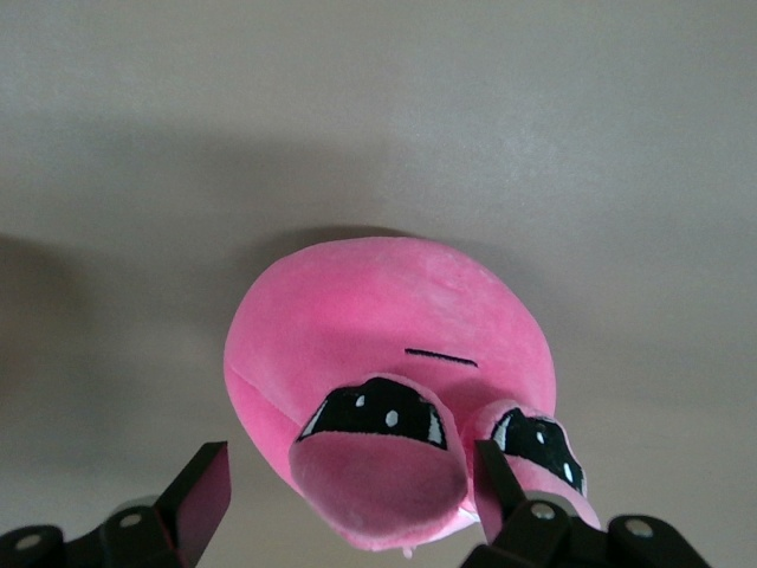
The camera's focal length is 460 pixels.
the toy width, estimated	16.0cm
